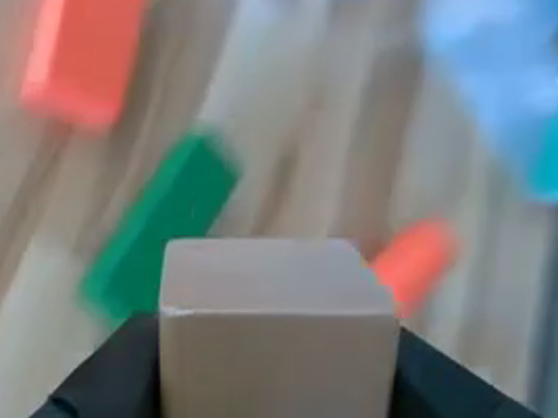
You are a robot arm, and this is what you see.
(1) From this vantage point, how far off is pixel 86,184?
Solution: Roughly 8.8 in
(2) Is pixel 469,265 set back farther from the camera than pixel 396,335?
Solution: Yes
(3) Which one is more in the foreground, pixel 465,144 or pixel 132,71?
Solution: Pixel 132,71
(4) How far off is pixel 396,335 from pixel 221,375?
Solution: Roughly 0.9 in
